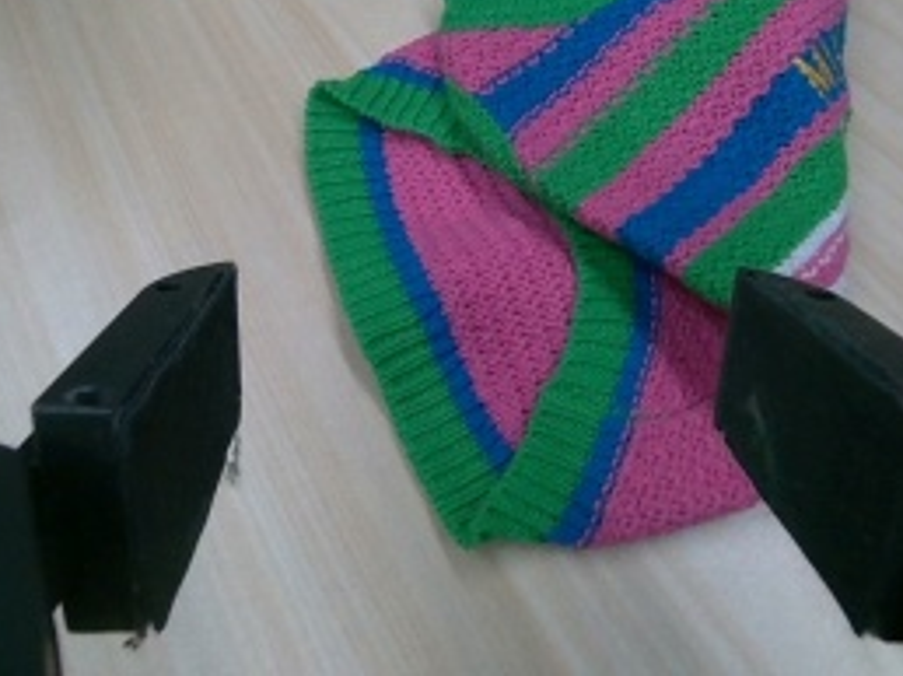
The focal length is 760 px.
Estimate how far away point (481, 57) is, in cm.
21.4
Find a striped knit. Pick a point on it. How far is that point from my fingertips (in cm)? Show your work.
Where the fingertips would meet: at (464, 314), depth ≈ 11.2 cm
Striped knit: at (579, 159), depth ≈ 20.2 cm
Ahead = object depth - fingertip depth = 20.2 - 11.2 = 9.0 cm
Right of the fingertips ≈ 3.8 cm
Down from the fingertips ≈ -3.4 cm
Total distance = √(ahead² + right² + down²) = √(9.0² + 3.8² + (-3.4)²) = 10.3 cm
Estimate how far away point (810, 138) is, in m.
0.192
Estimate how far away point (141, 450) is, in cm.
7.0
